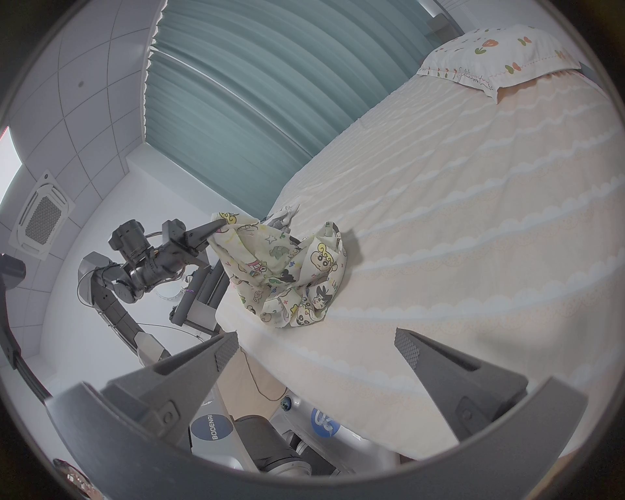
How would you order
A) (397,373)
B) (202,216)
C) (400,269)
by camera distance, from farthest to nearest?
1. (202,216)
2. (400,269)
3. (397,373)

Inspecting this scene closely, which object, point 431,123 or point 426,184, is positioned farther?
point 431,123

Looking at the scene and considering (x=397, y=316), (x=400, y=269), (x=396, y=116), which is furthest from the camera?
(x=396, y=116)

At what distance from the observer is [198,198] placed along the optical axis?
7.603ft

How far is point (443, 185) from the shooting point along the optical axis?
0.690ft

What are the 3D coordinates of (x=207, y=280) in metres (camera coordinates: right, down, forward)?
(-1.573, 0.438, 2.265)

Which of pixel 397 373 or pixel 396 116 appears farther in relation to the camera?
pixel 396 116

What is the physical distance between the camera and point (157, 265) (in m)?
0.224

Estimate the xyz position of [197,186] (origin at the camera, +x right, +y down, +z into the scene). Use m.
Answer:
(-1.864, -1.051, 2.325)

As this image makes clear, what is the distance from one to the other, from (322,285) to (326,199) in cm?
37.0

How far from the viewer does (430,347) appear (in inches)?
2.37

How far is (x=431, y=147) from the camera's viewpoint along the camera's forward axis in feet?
0.880

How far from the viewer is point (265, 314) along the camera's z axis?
0.377 metres

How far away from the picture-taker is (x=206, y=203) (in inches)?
94.32

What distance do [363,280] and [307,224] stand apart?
356 millimetres

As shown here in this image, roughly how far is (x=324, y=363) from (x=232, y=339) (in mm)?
185

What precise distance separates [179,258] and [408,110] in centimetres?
78.0

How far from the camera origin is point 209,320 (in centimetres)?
214.9

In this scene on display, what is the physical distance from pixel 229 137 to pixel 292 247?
2060 millimetres

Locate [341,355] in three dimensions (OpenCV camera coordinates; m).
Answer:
(0.040, 0.142, 0.205)

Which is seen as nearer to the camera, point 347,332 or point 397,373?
point 397,373

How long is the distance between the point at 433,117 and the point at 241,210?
2830 mm

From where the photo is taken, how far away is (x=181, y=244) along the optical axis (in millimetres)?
223
